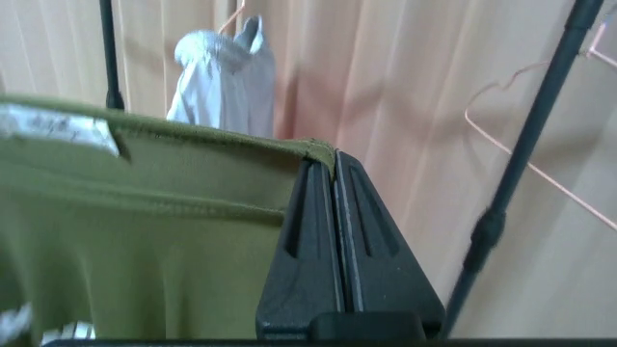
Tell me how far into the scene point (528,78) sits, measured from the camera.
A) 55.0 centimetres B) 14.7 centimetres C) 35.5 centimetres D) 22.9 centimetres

A) 55.0 centimetres

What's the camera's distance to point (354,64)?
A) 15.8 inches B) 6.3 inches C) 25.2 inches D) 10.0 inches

C) 25.2 inches

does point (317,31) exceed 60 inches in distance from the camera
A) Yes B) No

B) No

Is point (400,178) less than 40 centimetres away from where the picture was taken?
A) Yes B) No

B) No

